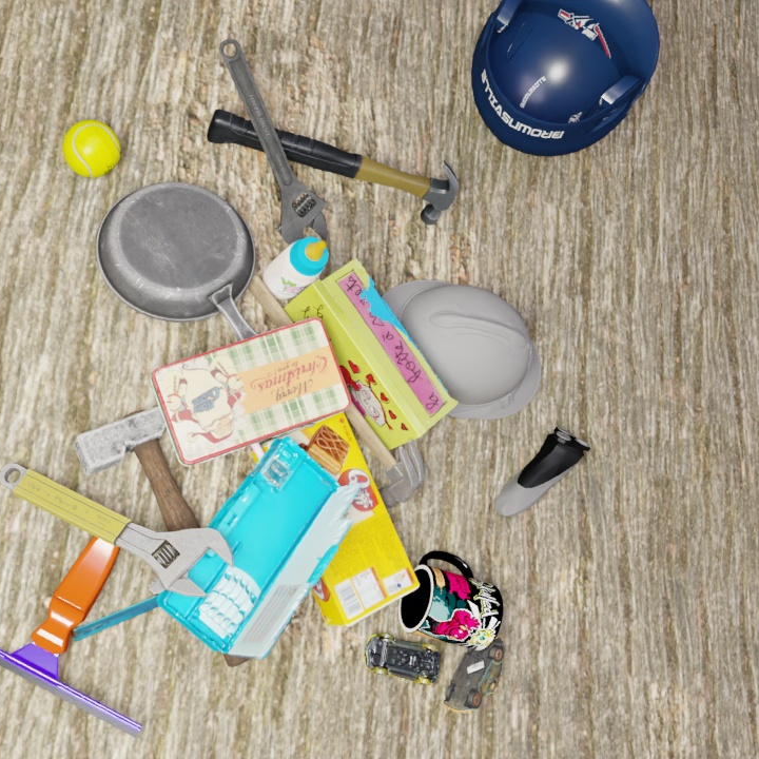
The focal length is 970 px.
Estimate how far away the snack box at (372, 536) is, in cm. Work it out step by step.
Edge pixels: (299, 431), (376, 612)
Real span ≈ 23.3 cm
Span in pixels = √((376 - 299)² + (612 - 431)²) = 197 px
Depth = focal length · real span / span in pixels = 970 · 23.3 / 197 = 114.7 cm
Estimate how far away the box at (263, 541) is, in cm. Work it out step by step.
Edge pixels: (323, 468), (201, 641)
Real span ≈ 22.0 cm
Span in pixels = √((323 - 201)² + (641 - 468)²) = 212 px
Depth = focal length · real span / span in pixels = 970 · 22.0 / 212 = 100.7 cm
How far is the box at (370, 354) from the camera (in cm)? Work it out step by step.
Edge pixels: (317, 280), (428, 431)
Real span ≈ 22.8 cm
Span in pixels = √((428 - 317)² + (431 - 280)²) = 187 px
Depth = focal length · real span / span in pixels = 970 · 22.8 / 187 = 118.3 cm
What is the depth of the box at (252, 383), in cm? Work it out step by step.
Edge pixels: (164, 419), (336, 361)
Real span ≈ 20.2 cm
Span in pixels = √((336 - 164)² + (419 - 361)²) = 182 px
Depth = focal length · real span / span in pixels = 970 · 20.2 / 182 = 107.7 cm
